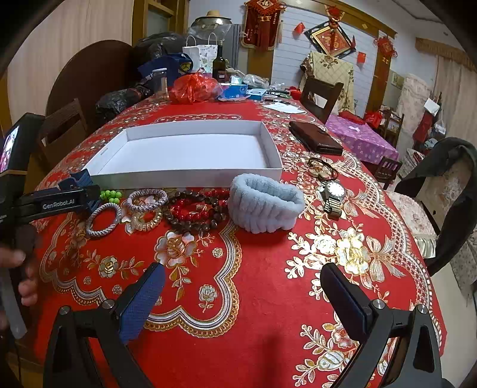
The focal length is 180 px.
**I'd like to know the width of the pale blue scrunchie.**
about 2.8 inches

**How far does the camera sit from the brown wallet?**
about 15.4 inches

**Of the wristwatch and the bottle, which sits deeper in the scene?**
the bottle

